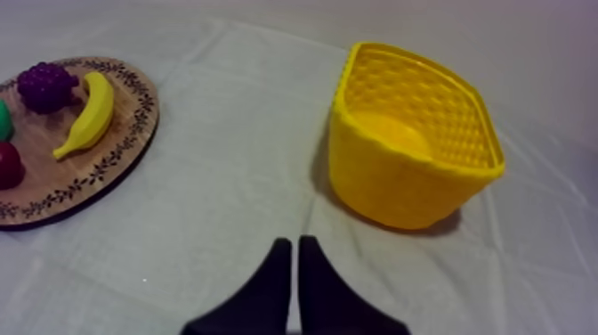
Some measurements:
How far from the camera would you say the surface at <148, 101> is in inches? 15.1in
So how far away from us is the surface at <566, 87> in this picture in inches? 22.6in
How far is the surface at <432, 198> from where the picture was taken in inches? 11.7in
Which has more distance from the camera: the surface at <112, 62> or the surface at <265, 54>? the surface at <265, 54>
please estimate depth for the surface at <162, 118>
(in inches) 15.1in
